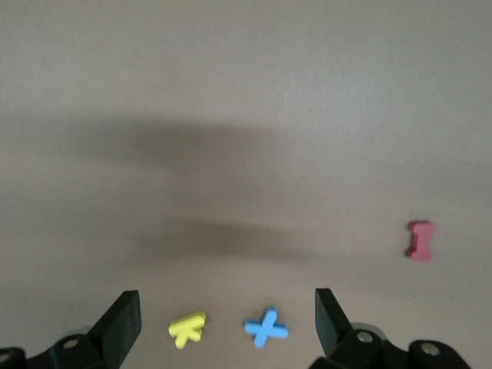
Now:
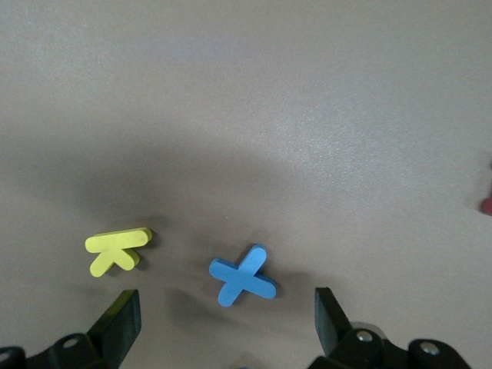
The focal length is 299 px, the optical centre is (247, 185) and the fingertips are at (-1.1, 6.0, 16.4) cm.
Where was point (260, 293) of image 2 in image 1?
[278, 335]
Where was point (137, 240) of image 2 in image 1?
[198, 322]
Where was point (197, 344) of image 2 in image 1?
out of view
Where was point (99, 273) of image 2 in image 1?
[181, 346]
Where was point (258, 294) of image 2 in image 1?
[277, 336]
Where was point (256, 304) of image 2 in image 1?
[278, 342]
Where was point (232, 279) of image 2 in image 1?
[260, 332]
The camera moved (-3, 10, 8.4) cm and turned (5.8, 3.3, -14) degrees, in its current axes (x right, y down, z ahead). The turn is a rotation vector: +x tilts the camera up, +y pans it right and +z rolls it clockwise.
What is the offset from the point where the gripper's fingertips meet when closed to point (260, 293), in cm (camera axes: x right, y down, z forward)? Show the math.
Match in image 1: (278, 335)
Lens distortion: small
With the camera's turn undone = (278, 335) rotated by (-5.8, -3.3, 14) degrees = (219, 376)
Shift in y = 376 - 293 = 83 px
Pixels from centre = 376 - 185 = 191 px
Depth = (focal length * move down - pixels from centre * move ahead) / shift = (299 * 10 - 191 * 8.4) / 83 = (2990 - 1604.4) / 83 = 1385.6 / 83 = 16.7 cm
Right of the camera = (x - centre x) * depth / focal length = (260 - 247) * 16.7 / 299 = 0.7 cm
Down from the camera = (y - centre y) * depth / focal length = (293 - 185) * 16.7 / 299 = 6.0 cm
Offset = (right, down, depth) - fingertips = (0.7, 6.0, 16.7) - (-1.1, 6.0, 16.4) = (1.8, 0.0, 0.3) cm
Is that point where the fingertips would close? yes
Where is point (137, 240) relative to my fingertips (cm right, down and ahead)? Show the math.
Match in image 1: (198, 322)
Lens distortion: small
With the camera's turn undone = (198, 322) rotated by (-5.8, -3.3, 14) degrees = (139, 343)
Shift in y = 343 - 240 = 103 px
Pixels from centre = 343 - 185 = 158 px
Depth = (focal length * move down - pixels from centre * move ahead) / shift = (299 * 10 - 158 * 8.4) / 103 = (2990 - 1327.2) / 103 = 1662.8 / 103 = 16.1 cm
Right of the camera = (x - centre x) * depth / focal length = (137 - 247) * 16.1 / 299 = -5.9 cm
Down from the camera = (y - centre y) * depth / focal length = (240 - 185) * 16.1 / 299 = 3.0 cm
Offset = (right, down, depth) - fingertips = (-5.9, 3.0, 16.1) - (-1.1, 6.0, 16.4) = (-4.8, -3.0, -0.3) cm
Is that point where the fingertips would close? no
